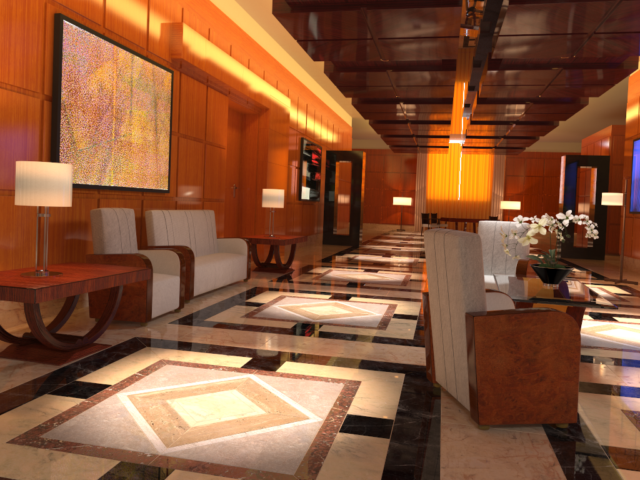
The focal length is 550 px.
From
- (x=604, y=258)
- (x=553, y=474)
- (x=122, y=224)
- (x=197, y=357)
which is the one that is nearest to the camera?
(x=553, y=474)

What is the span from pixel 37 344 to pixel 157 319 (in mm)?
1223

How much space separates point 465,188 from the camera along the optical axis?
2497 cm

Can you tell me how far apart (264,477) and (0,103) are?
3.46 m

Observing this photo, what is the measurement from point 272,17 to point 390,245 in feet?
25.8

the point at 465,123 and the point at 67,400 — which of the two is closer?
the point at 67,400

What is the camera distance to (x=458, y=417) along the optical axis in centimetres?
287

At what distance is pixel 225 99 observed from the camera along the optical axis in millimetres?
8312

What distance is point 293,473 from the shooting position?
2.21 m

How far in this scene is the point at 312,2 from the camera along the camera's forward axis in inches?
249

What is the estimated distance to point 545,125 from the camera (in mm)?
14056

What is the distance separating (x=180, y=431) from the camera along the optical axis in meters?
2.56

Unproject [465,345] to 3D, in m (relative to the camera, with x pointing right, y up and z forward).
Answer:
(0.73, -0.64, 2.77)

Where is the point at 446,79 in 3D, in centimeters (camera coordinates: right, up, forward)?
(215, 236, 941)

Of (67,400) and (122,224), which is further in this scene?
(122,224)

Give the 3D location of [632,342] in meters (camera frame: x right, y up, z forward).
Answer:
(2.67, -1.06, 4.74)

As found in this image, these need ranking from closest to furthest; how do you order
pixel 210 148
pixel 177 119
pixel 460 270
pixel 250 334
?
pixel 460 270 → pixel 250 334 → pixel 177 119 → pixel 210 148

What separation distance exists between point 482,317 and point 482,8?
23.3 ft

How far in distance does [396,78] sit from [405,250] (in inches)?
208

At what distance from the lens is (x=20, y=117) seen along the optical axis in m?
4.33

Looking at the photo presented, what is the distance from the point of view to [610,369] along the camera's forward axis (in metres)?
3.89

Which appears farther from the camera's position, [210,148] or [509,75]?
[509,75]

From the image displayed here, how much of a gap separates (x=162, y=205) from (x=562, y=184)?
10.5 meters
